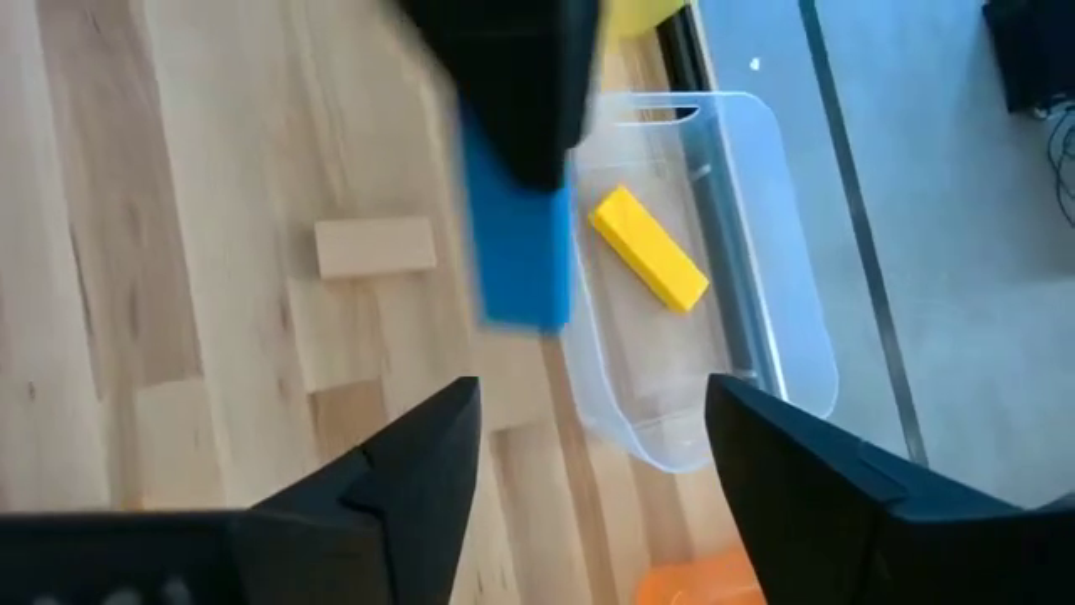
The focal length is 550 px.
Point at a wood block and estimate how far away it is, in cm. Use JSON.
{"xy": [373, 247], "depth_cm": 29.4}
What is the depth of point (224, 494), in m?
0.264
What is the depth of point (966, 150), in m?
2.000
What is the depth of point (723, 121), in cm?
38.7
